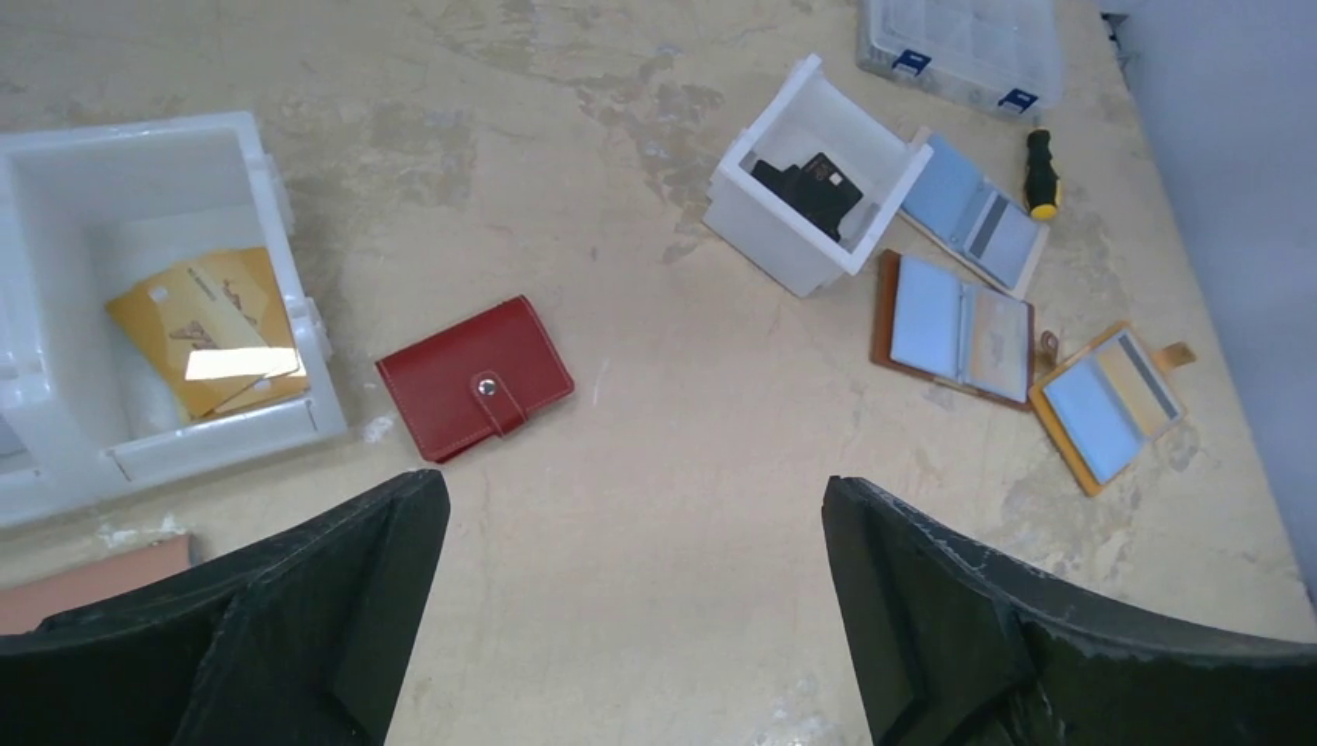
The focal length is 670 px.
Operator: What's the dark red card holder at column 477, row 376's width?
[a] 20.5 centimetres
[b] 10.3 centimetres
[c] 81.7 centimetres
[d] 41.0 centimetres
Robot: [b] 10.3 centimetres
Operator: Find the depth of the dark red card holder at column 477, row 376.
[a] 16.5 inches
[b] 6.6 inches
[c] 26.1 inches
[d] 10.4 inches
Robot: [a] 16.5 inches
